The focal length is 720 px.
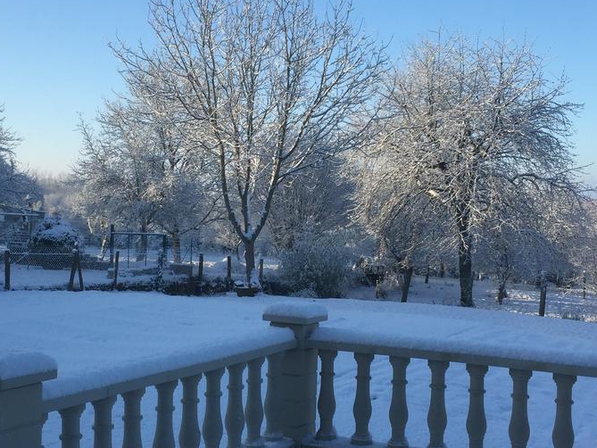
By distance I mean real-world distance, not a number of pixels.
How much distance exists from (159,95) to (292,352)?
17999mm

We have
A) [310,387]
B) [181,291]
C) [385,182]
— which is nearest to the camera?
[310,387]

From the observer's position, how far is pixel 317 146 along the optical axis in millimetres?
22357

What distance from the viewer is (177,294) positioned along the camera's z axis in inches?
757

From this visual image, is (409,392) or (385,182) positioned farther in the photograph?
(385,182)

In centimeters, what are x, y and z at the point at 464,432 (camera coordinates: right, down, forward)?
(156, 196, 684)

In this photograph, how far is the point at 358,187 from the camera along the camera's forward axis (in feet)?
87.8

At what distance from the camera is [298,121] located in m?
22.0

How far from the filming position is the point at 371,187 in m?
24.9

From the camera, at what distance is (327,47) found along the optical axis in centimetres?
2170

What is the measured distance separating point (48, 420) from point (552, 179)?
19.8 metres

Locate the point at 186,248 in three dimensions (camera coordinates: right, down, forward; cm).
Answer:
(-579, 126, 3659)

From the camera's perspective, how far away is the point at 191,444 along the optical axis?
3.92m

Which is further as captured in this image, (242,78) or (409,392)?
(242,78)

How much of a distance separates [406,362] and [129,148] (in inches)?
1176

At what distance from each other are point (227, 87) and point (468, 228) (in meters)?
8.48

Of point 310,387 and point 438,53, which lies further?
point 438,53

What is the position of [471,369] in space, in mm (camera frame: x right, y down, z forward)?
(1079, 913, 4552)

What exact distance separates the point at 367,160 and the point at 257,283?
6.93 meters

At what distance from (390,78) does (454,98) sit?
2388mm

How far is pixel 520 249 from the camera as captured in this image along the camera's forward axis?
23.2 meters

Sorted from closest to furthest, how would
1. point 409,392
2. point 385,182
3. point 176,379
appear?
point 176,379 < point 409,392 < point 385,182

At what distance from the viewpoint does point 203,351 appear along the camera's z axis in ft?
12.9
